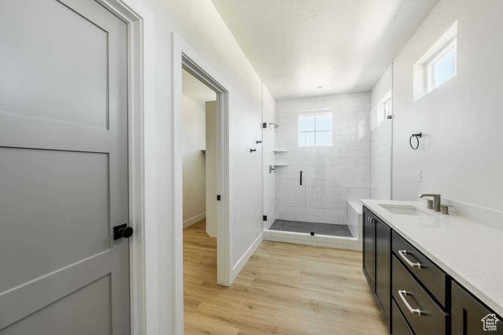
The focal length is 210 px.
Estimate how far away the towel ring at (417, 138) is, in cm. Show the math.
Edges: (419, 132), (413, 149)
True span ≈ 17.9 cm
Span in the image = sqrt((419 - 413)^2 + (149 - 132)^2) = 18 px
Distance from the camera = focal length * true span / span in the image = 210 * 17.9 / 18 = 208.8 cm
